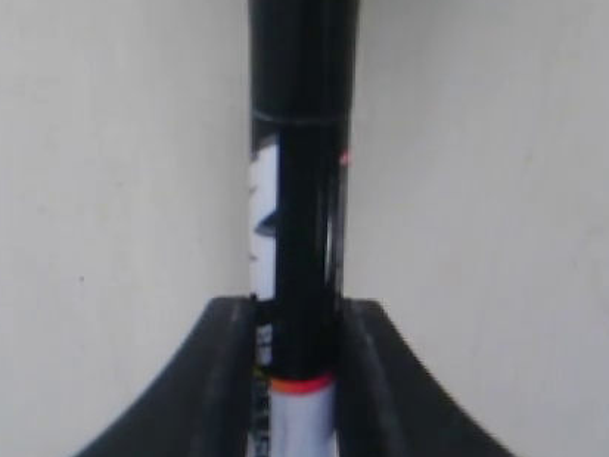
closer to camera: the point at x=325, y=450 or the point at x=0, y=438?
point at x=325, y=450
depth of the point at x=564, y=90
Answer in inches. Leave out the unit.
5.4
Depth of the point at x=474, y=366 from the viewer in inches? Leave out the unit.
6.6
Between the point at x=0, y=438 and the point at x=39, y=320, what's the distance in inches? Leave out the unit.
1.5
is the point at x=599, y=301 further away than 4.7 inches from cam
yep
How far back from the lens is the point at x=87, y=298 in inches? Leave out the unit.
6.4
What's the camera depth reading for the point at x=39, y=320 in inches? Leave out the unit.
6.6
